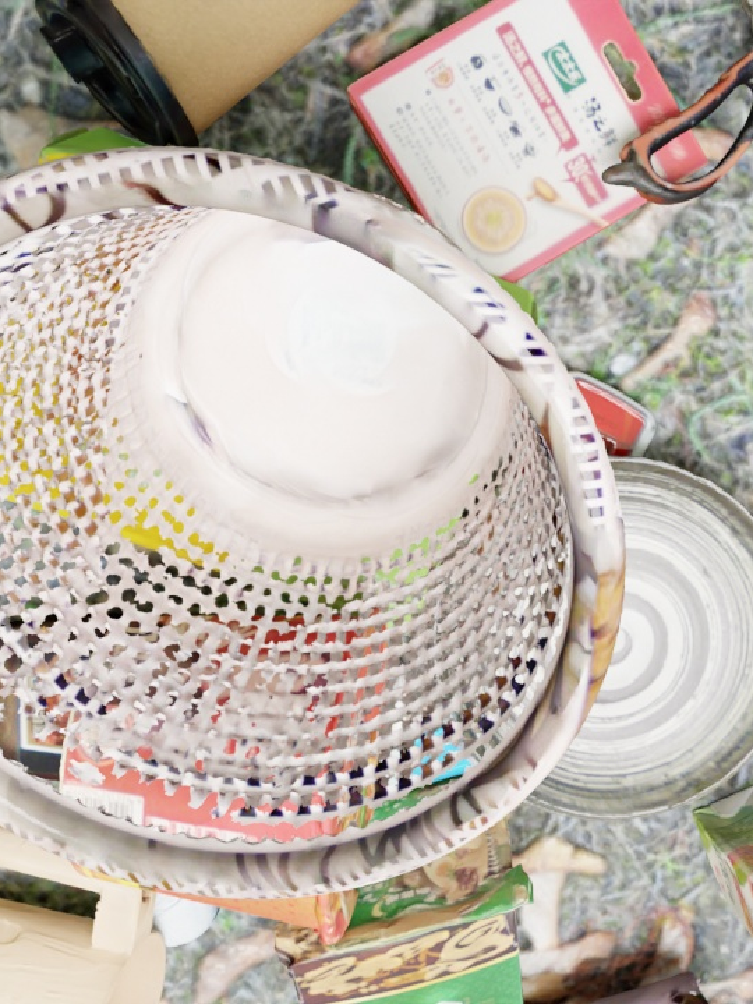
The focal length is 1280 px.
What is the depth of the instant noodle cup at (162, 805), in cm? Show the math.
Opposite edges: (68, 750), (344, 826)
Physical size: about 11.9 cm
Size in the image = sqrt((344 - 68)^2 + (826 - 750)^2) = 286 px
Depth = focal length * physical size / size in the image = 1280 * 11.9 / 286 = 53.3 cm
